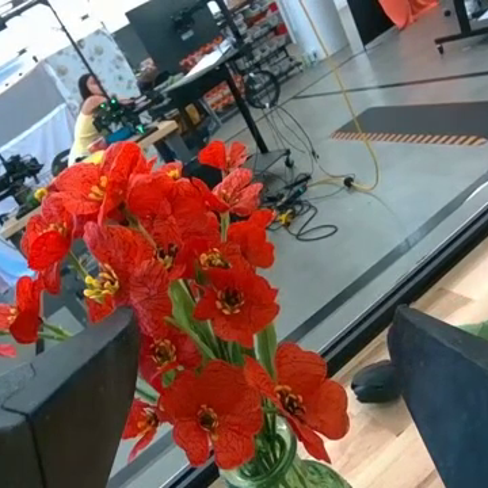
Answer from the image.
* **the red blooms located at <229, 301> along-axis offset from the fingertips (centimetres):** 3.9
